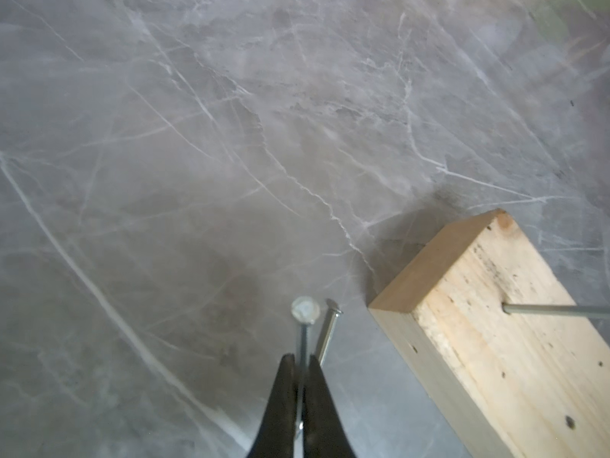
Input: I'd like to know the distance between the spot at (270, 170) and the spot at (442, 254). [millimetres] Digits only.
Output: 103
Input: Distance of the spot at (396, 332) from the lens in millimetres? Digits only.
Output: 131
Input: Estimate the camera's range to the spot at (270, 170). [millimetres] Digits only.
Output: 149
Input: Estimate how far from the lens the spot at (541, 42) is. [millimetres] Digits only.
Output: 250
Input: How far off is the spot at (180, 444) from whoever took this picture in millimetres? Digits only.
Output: 112
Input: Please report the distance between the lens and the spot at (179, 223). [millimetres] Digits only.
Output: 130
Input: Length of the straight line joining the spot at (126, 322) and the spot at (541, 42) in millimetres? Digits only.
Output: 394
